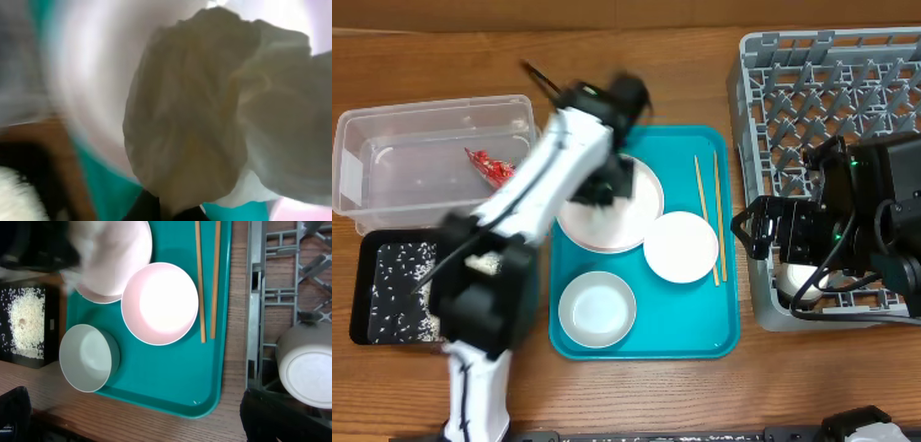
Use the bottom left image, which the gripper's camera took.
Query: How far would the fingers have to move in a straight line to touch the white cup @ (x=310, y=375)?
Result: 0.18 m
